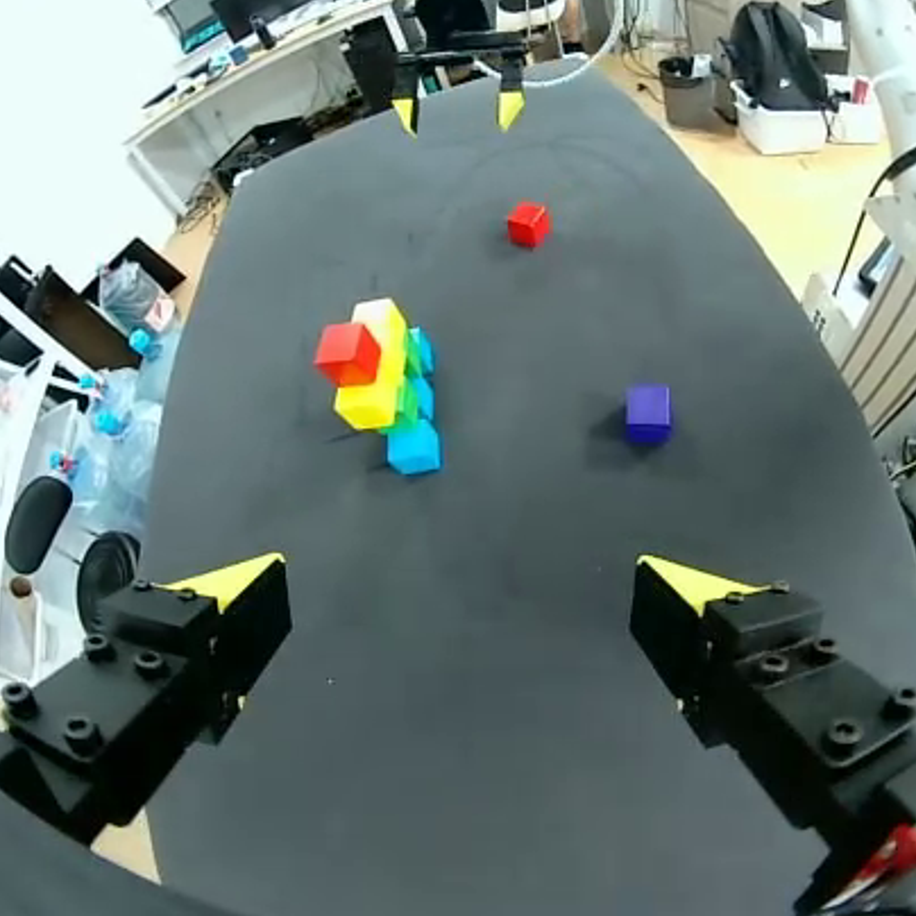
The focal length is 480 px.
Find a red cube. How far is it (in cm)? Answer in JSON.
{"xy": [348, 354], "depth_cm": 29.1}
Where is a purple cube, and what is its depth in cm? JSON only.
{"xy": [649, 402], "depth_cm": 30.7}
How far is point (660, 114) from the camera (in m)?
1.760
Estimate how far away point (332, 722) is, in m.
0.280
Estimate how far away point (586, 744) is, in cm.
22.9
